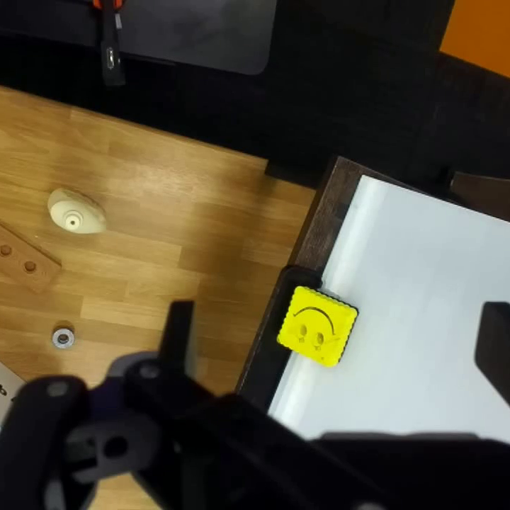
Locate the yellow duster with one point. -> (316, 326)
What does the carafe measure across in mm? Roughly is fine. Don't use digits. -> Not visible.
